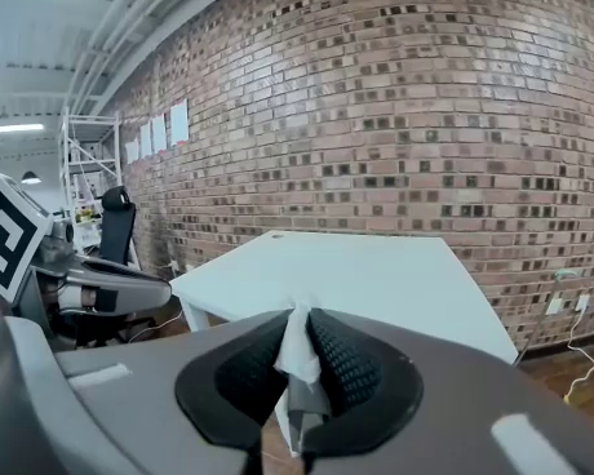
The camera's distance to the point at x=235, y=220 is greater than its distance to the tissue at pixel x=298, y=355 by 103.4 cm.
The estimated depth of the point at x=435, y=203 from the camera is 66.7 cm.
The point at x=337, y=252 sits 66.5 cm from the camera.
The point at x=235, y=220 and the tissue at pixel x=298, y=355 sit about 110.7 cm from each other.
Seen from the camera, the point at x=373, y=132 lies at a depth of 68.3 cm.
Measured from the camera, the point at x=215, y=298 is 44.5 cm away.
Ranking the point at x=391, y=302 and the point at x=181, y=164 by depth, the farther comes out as the point at x=181, y=164.
